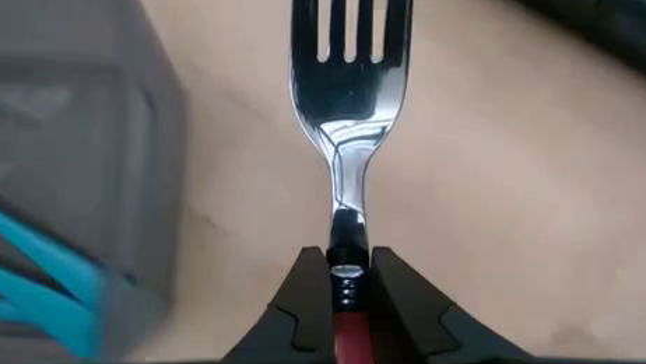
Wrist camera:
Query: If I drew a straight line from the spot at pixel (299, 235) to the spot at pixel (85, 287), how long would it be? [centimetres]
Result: 8.7 centimetres.
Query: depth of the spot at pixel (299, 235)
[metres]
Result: 0.187 metres.
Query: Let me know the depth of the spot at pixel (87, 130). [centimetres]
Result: 19.3 centimetres.
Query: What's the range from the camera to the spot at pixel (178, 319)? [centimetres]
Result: 18.2 centimetres.
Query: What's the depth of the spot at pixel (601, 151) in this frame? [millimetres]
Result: 193 millimetres.
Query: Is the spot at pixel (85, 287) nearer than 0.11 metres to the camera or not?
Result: No.
